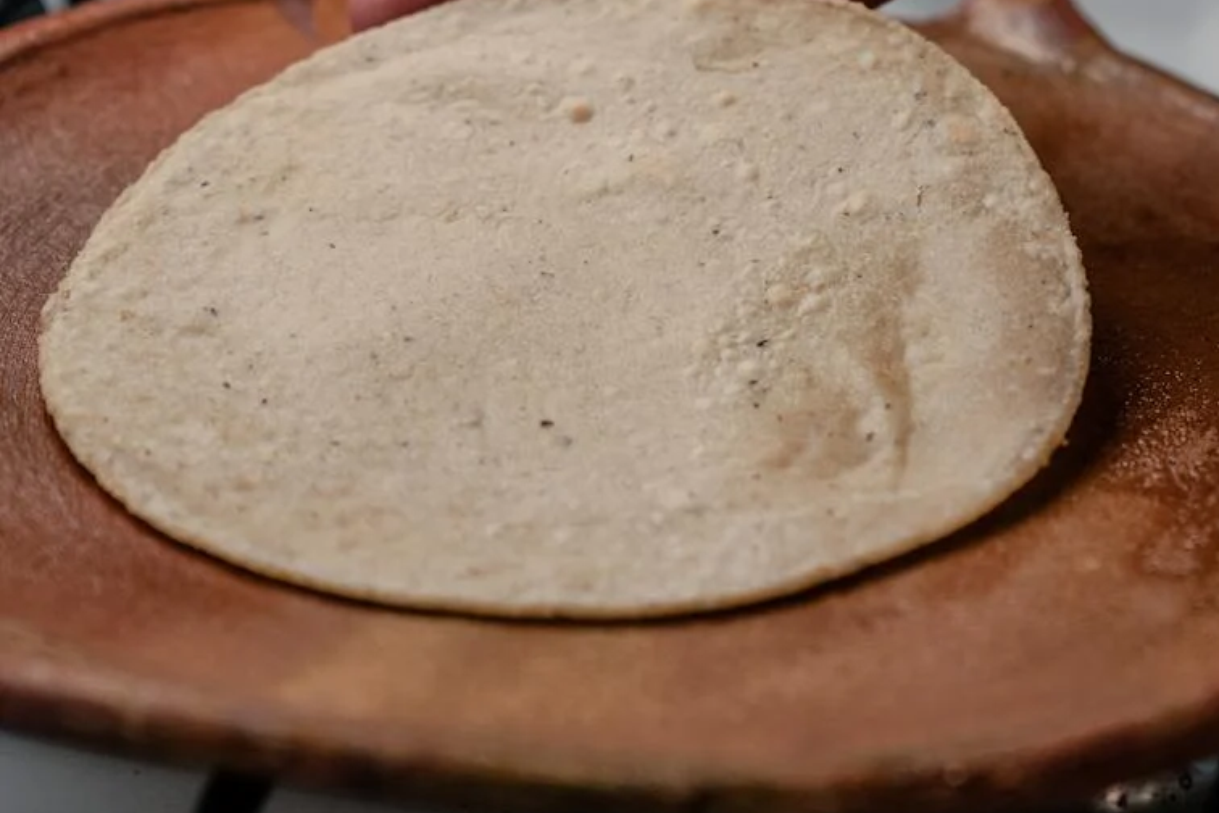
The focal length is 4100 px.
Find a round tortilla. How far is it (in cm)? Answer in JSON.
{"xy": [579, 307], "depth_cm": 67.1}
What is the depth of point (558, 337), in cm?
66.7
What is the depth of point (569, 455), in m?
0.650
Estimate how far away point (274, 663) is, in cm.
61.2
